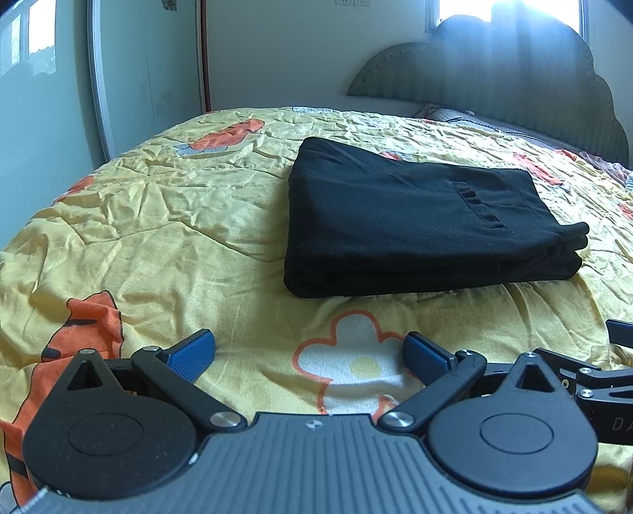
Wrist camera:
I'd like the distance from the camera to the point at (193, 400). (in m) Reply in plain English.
In this image, the depth of the point at (193, 400) is roughly 0.068 metres.

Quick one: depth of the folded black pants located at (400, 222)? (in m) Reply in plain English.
Along the camera's viewing axis, the folded black pants located at (400, 222) are 0.182 metres out.

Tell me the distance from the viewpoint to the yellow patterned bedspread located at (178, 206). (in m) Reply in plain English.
The photo places the yellow patterned bedspread located at (178, 206) at a depth of 0.259 metres.

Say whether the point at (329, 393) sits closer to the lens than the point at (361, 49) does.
yes

